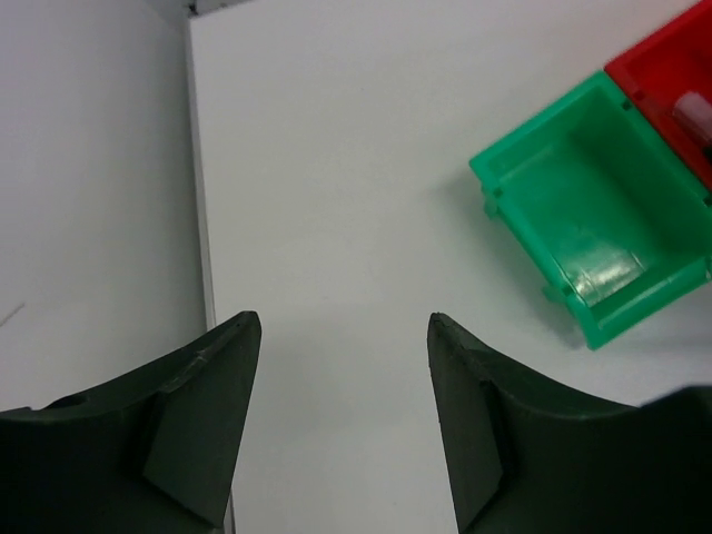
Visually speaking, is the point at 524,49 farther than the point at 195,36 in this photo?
No

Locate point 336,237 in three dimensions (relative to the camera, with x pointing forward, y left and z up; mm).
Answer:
(449, 23, 36)

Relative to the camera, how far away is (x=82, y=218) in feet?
1.429

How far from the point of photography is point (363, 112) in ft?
1.492

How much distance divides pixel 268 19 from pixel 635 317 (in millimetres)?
483

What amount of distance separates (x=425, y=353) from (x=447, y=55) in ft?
0.983

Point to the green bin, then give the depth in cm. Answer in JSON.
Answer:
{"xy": [591, 221], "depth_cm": 38.6}

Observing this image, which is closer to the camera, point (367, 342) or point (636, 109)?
point (636, 109)

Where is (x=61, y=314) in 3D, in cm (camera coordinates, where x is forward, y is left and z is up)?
(39.9, 27.6, -3.8)

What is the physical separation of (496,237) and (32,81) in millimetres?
460

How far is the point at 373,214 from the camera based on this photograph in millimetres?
441

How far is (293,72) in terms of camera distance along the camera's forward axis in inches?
18.90

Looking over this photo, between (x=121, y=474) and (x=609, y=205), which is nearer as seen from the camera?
(x=121, y=474)

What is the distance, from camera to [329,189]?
456mm

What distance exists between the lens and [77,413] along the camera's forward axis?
0.211ft

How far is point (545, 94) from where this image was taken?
0.410 meters

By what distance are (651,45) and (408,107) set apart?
0.680 ft

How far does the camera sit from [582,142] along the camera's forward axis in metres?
0.381
